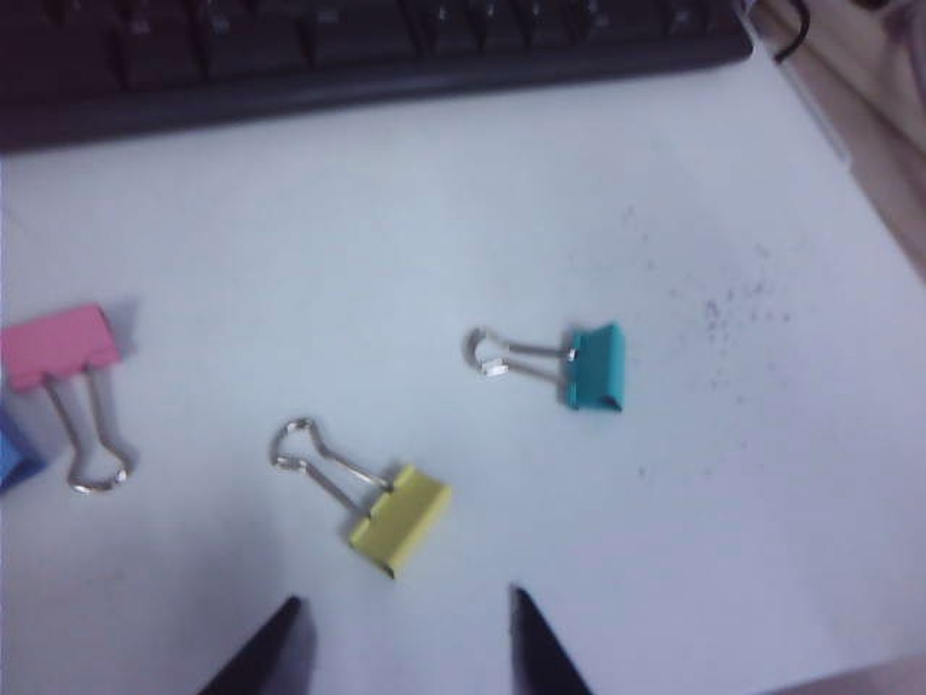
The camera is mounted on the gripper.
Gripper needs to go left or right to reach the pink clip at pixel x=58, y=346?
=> Pretty sure it's left.
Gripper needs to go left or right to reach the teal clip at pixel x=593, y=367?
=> Pretty sure it's right.
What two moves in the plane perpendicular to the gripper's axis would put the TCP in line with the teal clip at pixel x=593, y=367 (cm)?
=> Go 4.5 centimeters to the right and 2.3 centimeters down.
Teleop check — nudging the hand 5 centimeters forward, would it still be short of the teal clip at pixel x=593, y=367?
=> Yes
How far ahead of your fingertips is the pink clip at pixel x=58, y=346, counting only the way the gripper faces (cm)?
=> The pink clip at pixel x=58, y=346: 8.4 centimeters.
